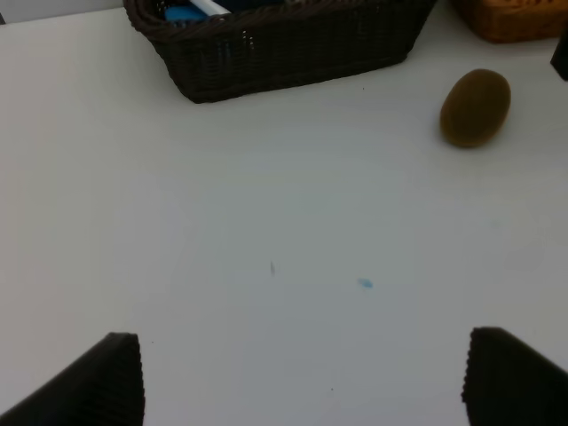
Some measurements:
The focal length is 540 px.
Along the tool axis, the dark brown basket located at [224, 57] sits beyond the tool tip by 38.6 cm.
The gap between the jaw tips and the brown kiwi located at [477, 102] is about 39.7 cm.
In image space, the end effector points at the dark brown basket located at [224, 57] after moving up.
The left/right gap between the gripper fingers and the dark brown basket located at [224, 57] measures 5.8 cm left.
